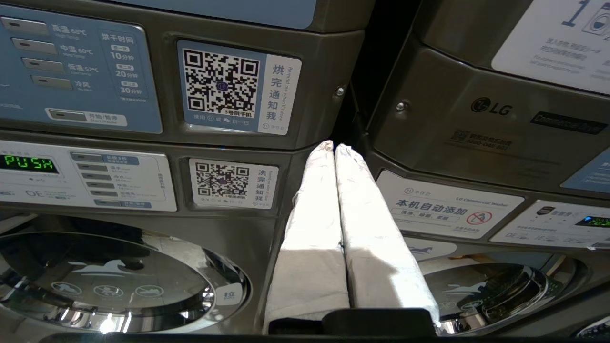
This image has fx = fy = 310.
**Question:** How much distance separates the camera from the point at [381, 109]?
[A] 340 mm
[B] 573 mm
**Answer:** [A]

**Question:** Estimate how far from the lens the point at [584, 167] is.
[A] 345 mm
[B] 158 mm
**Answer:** [A]

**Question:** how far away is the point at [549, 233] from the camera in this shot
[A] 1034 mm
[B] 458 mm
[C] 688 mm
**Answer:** [B]

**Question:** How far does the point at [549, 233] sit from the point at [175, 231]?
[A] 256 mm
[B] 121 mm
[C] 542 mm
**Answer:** [C]

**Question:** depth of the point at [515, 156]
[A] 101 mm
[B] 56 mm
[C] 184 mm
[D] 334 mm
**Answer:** [D]

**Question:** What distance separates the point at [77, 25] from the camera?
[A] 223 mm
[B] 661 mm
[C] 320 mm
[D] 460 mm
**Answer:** [A]

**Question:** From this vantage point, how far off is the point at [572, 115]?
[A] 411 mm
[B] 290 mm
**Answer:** [B]

